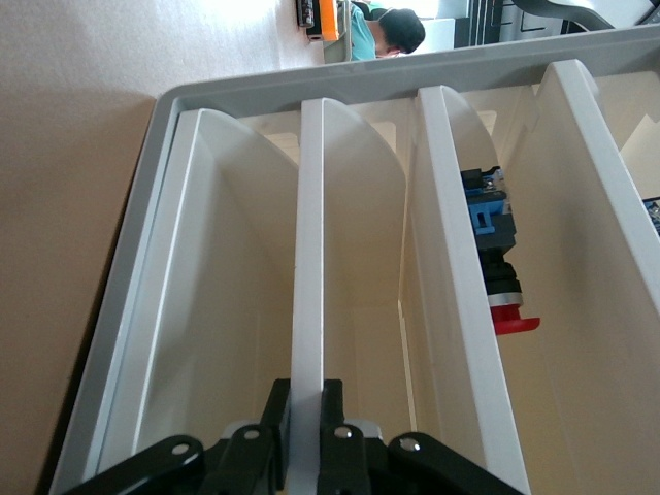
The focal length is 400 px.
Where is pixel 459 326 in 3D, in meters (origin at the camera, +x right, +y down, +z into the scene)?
(0.050, 0.029, 0.157)

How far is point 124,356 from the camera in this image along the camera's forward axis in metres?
0.160

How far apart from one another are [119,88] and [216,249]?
9.5 cm

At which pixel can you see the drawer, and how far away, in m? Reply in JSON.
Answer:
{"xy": [308, 289], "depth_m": 0.166}

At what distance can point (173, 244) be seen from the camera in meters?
0.187

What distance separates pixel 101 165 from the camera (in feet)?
0.576

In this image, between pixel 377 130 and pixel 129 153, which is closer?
pixel 129 153

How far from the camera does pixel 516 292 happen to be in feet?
0.603

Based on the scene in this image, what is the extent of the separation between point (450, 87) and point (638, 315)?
0.146 meters

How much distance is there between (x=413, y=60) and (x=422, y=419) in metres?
0.230

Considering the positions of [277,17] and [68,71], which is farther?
[277,17]

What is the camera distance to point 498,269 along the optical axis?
187mm

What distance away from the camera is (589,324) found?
18.4cm

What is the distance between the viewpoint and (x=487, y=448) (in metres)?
0.132

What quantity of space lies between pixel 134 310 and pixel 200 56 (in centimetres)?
20.8

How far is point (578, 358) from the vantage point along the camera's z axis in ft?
0.639

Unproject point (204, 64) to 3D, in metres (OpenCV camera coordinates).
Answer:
(-0.097, -0.141, 0.299)

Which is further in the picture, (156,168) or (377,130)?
(377,130)
